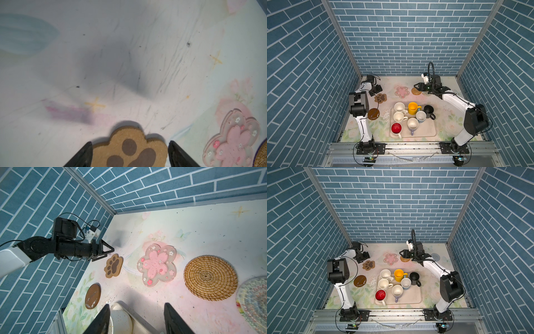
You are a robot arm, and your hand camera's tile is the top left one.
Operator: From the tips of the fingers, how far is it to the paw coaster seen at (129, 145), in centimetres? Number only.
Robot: 4.0
